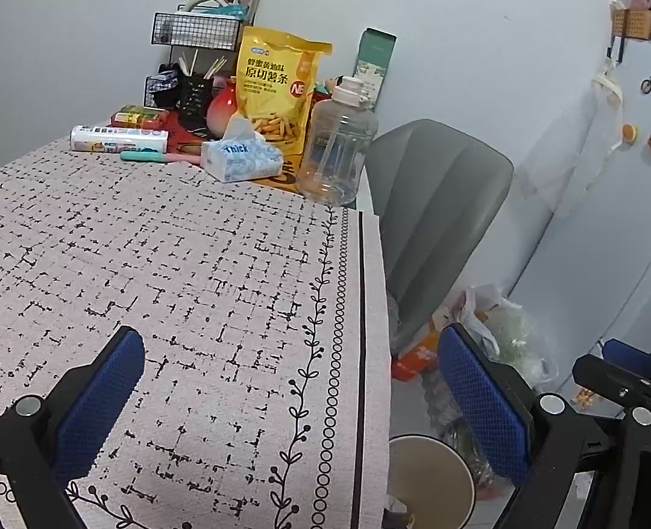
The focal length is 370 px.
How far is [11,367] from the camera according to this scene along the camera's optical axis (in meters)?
0.230

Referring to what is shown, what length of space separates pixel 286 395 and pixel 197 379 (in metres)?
0.080

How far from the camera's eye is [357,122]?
59.7cm

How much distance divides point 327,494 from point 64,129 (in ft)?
4.791

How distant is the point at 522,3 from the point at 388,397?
44.51 inches

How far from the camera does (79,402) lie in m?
0.069

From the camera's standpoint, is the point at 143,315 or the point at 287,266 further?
the point at 287,266

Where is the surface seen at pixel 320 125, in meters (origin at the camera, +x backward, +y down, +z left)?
(-0.608, -0.238, 0.005)

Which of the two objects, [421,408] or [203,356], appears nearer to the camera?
[203,356]

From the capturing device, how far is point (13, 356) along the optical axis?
23.9 cm

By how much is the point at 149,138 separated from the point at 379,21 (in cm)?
71.2

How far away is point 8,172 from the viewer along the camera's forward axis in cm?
45.3

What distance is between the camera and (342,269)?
0.516m

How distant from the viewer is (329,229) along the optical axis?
1.954 feet

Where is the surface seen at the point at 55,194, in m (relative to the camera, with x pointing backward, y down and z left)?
(-0.451, -0.099, 0.412)

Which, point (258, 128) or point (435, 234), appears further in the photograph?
point (435, 234)

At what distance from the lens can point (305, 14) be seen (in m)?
0.874

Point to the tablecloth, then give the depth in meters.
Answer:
[145, 273], 0.389 meters
